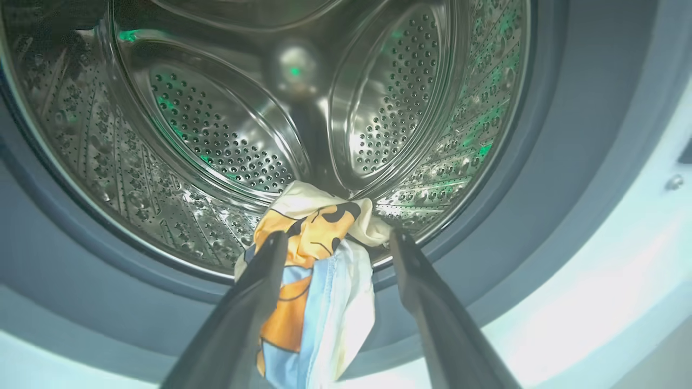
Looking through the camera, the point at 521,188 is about 15.0 cm away.
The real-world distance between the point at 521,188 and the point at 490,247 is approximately 4.1 cm.
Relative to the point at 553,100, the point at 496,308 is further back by 2.2 cm.
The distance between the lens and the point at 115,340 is 12.6 cm.
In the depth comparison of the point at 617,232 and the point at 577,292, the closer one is the point at 617,232.
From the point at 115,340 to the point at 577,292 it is 26.1 cm.
